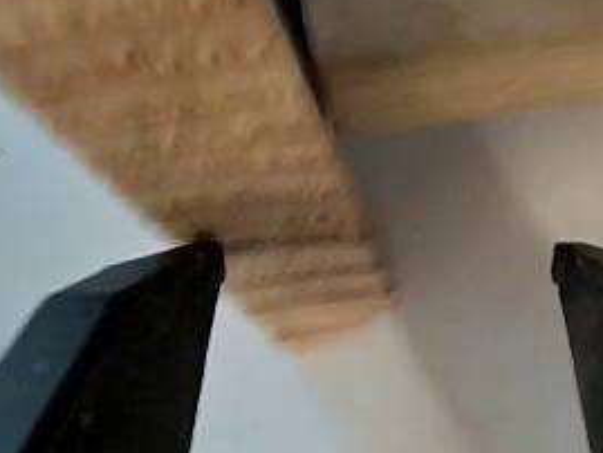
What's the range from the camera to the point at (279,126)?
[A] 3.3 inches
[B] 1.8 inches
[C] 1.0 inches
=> A
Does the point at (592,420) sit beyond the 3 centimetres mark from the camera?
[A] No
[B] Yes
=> B
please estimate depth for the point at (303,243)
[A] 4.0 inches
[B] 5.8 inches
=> A
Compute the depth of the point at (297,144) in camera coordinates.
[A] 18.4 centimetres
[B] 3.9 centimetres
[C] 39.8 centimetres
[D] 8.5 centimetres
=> D
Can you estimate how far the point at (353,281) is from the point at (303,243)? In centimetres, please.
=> 1.6 centimetres
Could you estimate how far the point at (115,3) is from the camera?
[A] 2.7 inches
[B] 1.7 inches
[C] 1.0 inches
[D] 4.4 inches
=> A
